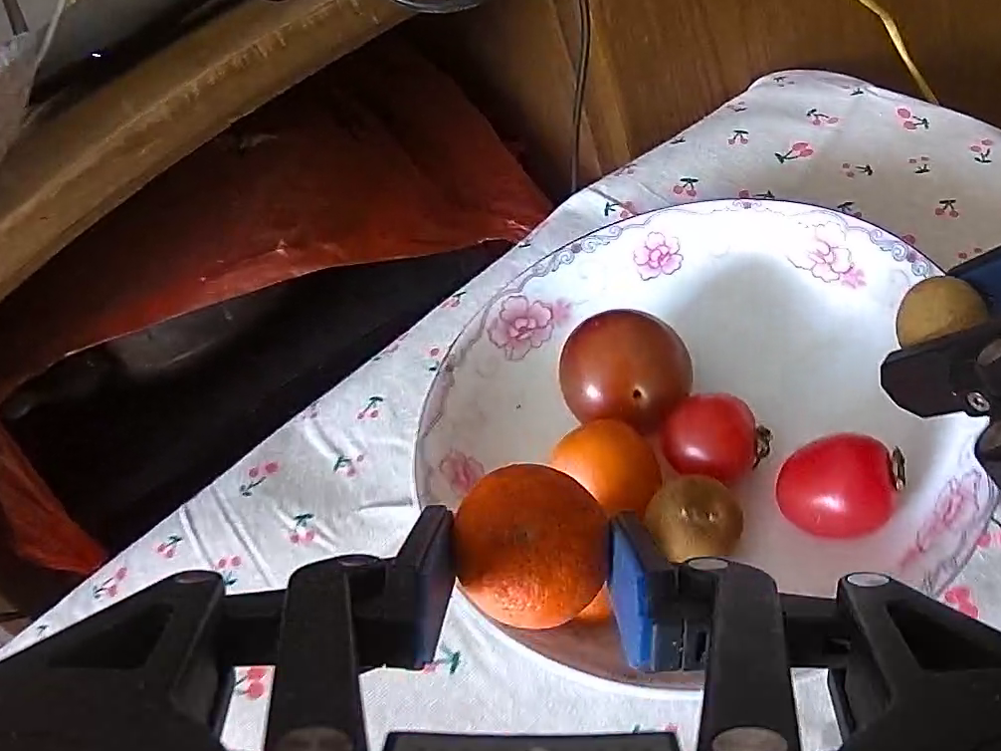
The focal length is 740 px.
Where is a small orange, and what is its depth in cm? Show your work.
Location: (605, 455)
Endpoints: (573, 431), (652, 496)
Size in pixels = √((652 - 573)² + (496 - 431)²) = 102 px
Real size ≈ 2.9 cm
Depth = focal length · real size / size in pixels = 740 · 2.9 / 102 = 21.0 cm
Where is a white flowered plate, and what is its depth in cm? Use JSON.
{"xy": [782, 298], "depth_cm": 25.1}
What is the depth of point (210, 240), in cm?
32.8
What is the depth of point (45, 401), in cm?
30.7
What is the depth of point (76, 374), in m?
0.319
